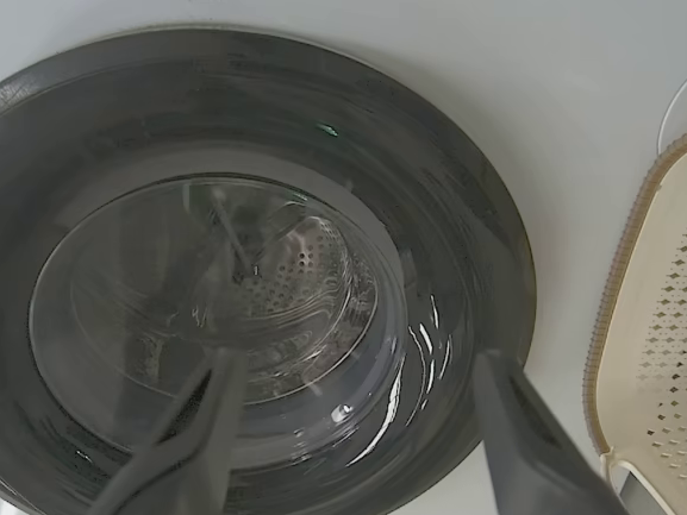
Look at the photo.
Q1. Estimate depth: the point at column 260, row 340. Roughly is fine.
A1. 52cm

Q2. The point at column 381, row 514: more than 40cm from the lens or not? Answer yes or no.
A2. yes

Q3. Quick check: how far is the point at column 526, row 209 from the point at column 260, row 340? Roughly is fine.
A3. 25cm

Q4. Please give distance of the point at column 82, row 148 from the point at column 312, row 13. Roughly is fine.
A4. 16cm

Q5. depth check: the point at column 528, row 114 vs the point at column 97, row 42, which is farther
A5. the point at column 528, row 114

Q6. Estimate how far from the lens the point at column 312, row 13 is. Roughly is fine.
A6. 36cm

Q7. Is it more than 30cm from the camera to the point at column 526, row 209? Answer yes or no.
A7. yes

